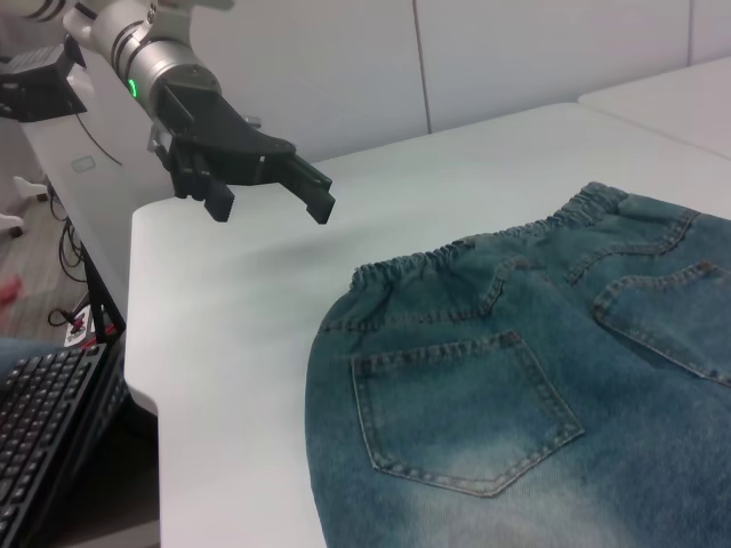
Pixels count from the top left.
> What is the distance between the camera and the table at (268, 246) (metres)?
Close to 0.675 m.
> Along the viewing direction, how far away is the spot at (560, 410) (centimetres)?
Depth: 39.8 cm.
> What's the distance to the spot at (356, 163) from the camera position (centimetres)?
It's roughly 85.2 cm from the lens.
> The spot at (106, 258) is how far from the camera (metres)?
Approximately 1.800 m.
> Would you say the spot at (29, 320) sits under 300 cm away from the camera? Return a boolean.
true
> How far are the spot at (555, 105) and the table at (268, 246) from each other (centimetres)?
Roughly 45.9 cm.
